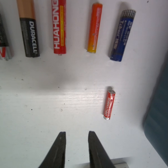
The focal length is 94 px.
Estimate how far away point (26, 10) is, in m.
0.08
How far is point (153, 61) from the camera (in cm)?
12.7
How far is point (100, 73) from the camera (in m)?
0.12
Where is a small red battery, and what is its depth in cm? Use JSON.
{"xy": [109, 104], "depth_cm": 13.2}
